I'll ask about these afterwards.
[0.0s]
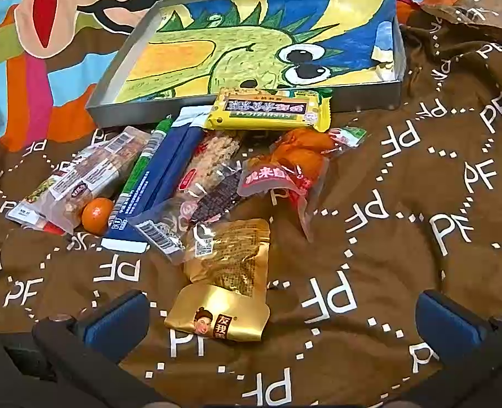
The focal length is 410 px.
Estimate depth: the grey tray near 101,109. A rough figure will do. 0.46m
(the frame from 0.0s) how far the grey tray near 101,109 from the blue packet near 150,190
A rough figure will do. 0.18m
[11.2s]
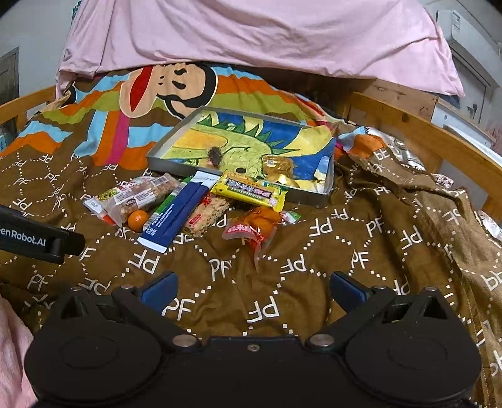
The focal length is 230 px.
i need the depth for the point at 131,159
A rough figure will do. 0.47m
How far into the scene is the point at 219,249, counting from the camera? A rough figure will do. 0.29m
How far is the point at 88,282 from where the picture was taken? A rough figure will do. 0.20m
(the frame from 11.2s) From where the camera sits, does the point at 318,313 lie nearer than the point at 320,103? yep
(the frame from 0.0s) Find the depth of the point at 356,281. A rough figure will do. 0.24m
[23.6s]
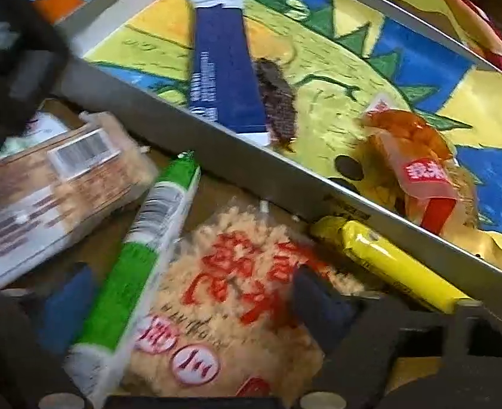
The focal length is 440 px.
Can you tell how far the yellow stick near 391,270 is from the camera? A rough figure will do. 0.18m
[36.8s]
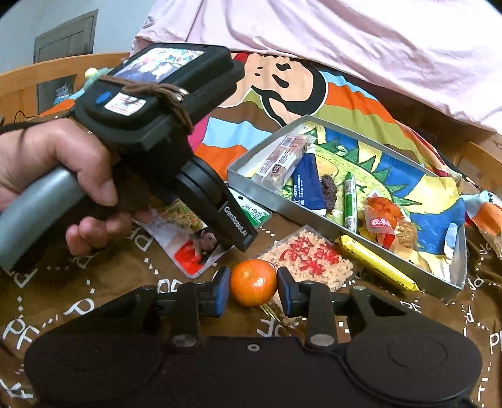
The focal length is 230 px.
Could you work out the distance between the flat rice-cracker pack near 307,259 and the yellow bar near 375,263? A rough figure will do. 0.07m
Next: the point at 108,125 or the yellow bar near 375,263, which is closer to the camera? the point at 108,125
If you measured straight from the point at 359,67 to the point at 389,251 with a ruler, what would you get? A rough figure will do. 0.52m
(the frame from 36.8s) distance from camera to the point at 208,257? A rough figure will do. 0.20m
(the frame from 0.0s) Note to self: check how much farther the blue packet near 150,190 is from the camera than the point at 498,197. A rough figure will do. 0.09m
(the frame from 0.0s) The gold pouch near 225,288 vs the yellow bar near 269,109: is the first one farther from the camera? nope
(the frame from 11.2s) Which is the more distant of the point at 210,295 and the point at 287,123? the point at 287,123
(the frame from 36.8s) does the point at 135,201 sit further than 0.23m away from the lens nope
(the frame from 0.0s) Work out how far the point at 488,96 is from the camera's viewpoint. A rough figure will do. 0.31m
